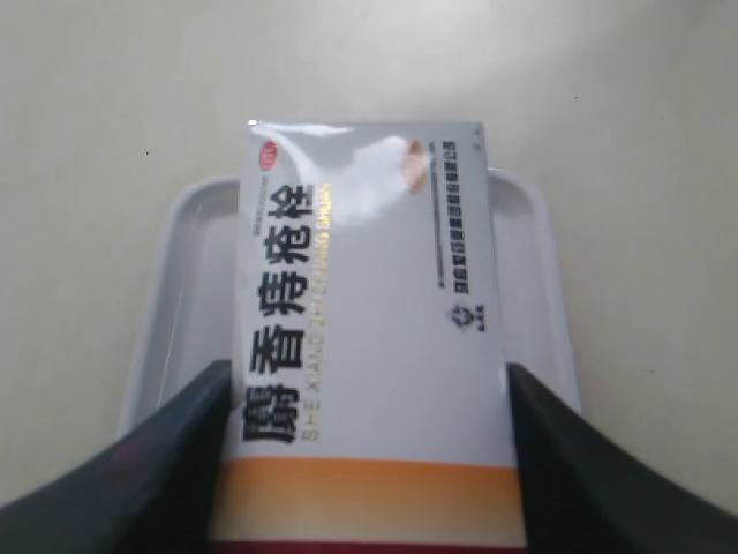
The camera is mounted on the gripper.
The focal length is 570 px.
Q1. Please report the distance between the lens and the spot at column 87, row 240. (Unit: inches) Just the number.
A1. 11.9

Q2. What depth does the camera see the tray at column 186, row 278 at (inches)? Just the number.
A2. 11.2

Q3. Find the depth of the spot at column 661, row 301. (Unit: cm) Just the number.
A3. 26.1

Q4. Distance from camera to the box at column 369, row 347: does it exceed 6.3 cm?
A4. Yep.

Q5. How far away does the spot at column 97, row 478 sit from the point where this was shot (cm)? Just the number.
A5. 7.2

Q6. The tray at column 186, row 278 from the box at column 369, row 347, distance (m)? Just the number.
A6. 0.204

